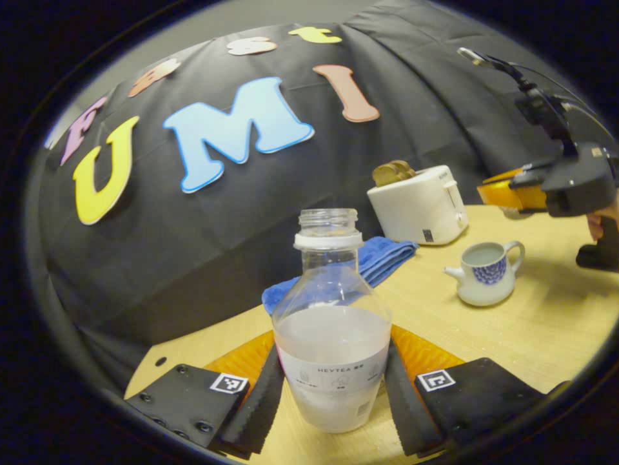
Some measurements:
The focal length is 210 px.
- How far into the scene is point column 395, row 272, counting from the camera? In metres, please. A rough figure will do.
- About 0.40 meters.
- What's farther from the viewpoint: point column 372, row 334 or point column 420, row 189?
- point column 420, row 189
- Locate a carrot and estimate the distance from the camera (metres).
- I can't tell, because I don't see any carrot.
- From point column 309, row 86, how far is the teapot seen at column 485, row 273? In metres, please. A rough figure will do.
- 0.71 meters
